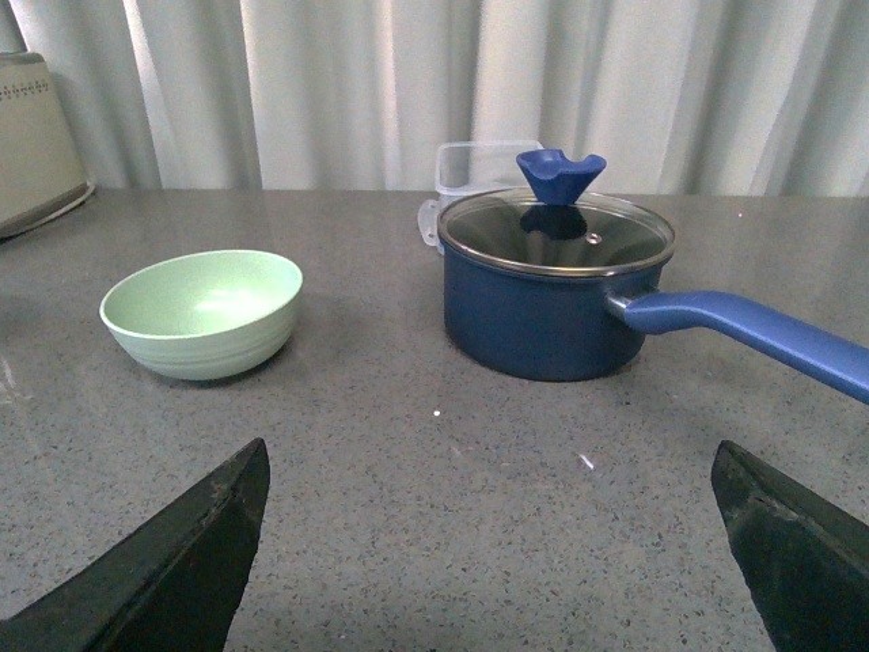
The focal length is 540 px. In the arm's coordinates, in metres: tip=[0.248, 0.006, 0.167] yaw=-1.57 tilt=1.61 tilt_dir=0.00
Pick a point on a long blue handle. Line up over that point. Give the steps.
Long blue handle: at (751, 336)
Where the gripper would land: below the picture
Error right in the picture ≈ 0.145 m
Error up in the picture ≈ 0.154 m
Picture right, in the arm's axes = (cos(yaw), sin(yaw)) = (cos(-1.57), sin(-1.57)) = (0.001, -1.000)
Picture up, in the arm's axes = (-sin(yaw), cos(yaw)) = (1.000, 0.001)
Move = error right × picture right + error up × picture up = 0.145 × (0.001, -1.000) + 0.154 × (1.000, 0.001) = (0.154, -0.145) m
Target = tip + move = (0.248, 0.006) + (0.154, -0.145) = (0.402, -0.139) m
Length of the move = √(0.154² + (-0.145)²) = 0.212 m
Lined up to begin with (within 0.02 m)? 0.212 ≥ 0.02, so no
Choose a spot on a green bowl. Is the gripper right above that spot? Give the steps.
Green bowl: at (204, 311)
Where the gripper would land: below the picture
Error right in the picture ≈ -0.198 m
Error up in the picture ≈ 0.316 m
Picture right, in the arm's axes = (cos(yaw), sin(yaw)) = (cos(-1.57), sin(-1.57)) = (0.001, -1.000)
Picture up, in the arm's axes = (-sin(yaw), cos(yaw)) = (1.000, 0.001)
Move = error right × picture right + error up × picture up = -0.198 × (0.001, -1.000) + 0.316 × (1.000, 0.001) = (0.316, 0.198) m
Target = tip + move = (0.248, 0.006) + (0.316, 0.198) = (0.564, 0.204) m
Length of the move = √(0.316² + 0.198²) = 0.373 m
Lined up (within 0.02 m)? 0.373 ≥ 0.02, so no
